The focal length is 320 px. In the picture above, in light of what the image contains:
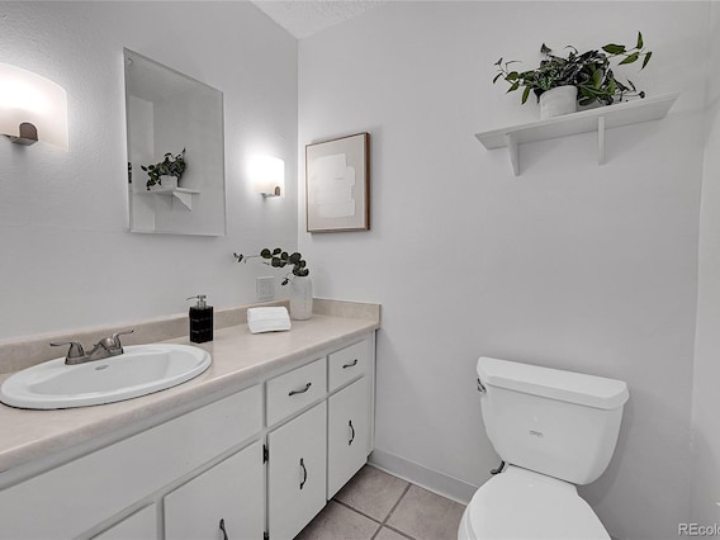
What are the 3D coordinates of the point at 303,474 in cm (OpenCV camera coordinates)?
(-22, 79, 124)

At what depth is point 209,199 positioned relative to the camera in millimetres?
1503

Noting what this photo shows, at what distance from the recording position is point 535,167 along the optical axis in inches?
53.3

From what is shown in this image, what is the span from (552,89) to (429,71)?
62 cm

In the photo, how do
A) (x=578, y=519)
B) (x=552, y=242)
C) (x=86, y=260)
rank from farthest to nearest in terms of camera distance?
(x=552, y=242) → (x=86, y=260) → (x=578, y=519)

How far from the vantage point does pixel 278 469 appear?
3.72 feet

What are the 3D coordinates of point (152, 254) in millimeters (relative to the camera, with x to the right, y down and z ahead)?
(-838, -64, 1287)

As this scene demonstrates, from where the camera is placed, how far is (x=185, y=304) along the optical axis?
1.41 m

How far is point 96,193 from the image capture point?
1125 millimetres

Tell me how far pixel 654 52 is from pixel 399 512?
6.84ft

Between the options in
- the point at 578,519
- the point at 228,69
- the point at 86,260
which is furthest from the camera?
the point at 228,69

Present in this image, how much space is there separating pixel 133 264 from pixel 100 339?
0.95 ft

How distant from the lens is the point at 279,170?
184cm

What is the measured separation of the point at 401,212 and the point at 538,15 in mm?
973

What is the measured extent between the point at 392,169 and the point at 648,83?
3.33 feet

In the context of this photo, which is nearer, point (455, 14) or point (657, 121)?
point (657, 121)

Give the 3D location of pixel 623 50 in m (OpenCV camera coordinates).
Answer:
(0.87, -0.73, 1.08)

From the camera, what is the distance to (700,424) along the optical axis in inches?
42.2

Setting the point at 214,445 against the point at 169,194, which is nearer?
the point at 214,445

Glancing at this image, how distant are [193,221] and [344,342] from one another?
0.88 metres

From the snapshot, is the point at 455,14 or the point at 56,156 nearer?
the point at 56,156

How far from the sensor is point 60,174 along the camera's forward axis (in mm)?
1034

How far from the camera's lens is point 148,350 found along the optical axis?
1.11m
